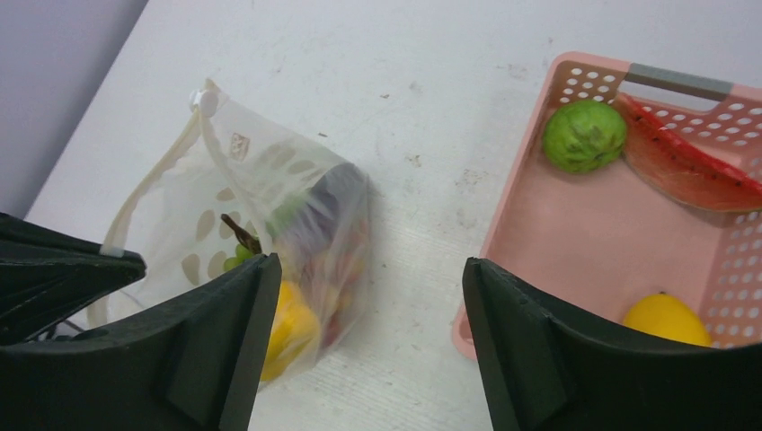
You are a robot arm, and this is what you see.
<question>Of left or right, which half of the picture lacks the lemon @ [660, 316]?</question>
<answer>left</answer>
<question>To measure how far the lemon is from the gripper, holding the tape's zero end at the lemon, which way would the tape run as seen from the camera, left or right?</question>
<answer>left</answer>
